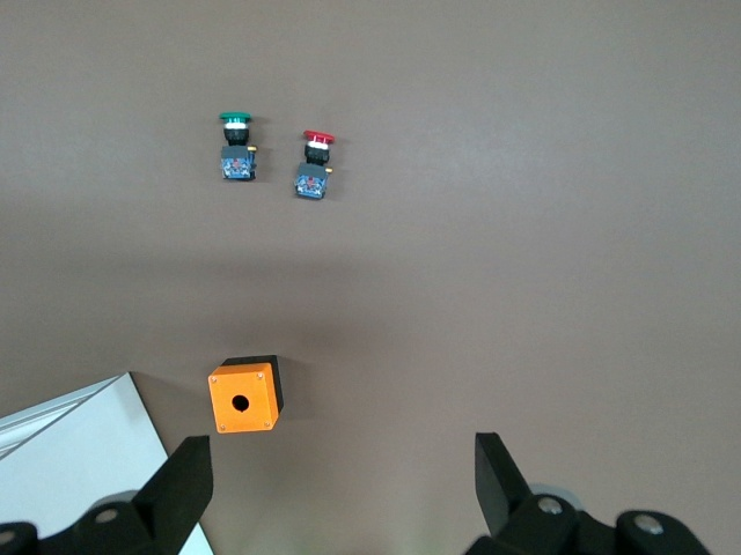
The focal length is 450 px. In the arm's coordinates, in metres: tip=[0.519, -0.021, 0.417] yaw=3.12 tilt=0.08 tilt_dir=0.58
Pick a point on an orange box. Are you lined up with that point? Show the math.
Orange box: at (246, 384)
Spot straight below the gripper: (384, 271)
Error right in the image ≈ -0.170 m
Error up in the image ≈ -0.132 m
Image right, in the arm's axes = (cos(yaw), sin(yaw)) = (cos(3.12), sin(3.12)) = (-1.000, 0.022)
Image up, in the arm's axes = (-sin(yaw), cos(yaw)) = (-0.022, -1.000)
Move = error right * image right + error up * image up = -0.170 * (-1.000, 0.022) + (-0.132) * (-0.022, -1.000) = (0.173, 0.128) m
Goal = tip + move = (0.519, -0.021) + (0.173, 0.128) = (0.692, 0.107) m
Distance to move = sqrt(0.173^2 + 0.128^2) = 0.215 m
Lined up (within 0.02 m)? 0.215 >= 0.02, so no
